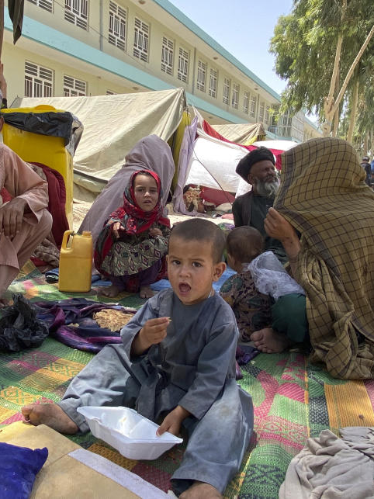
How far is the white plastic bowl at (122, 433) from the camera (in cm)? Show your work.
Opposite edges: (78, 407), (159, 457)
True size ~ 34.0 cm
Size in pixels = sqrt((159 - 78)**2 + (457 - 407)**2) = 95 px
Focal length ~ 450 px
Distance = focal length * true size / size in pixels = 450 * 34.0 / 95 = 161.1 cm
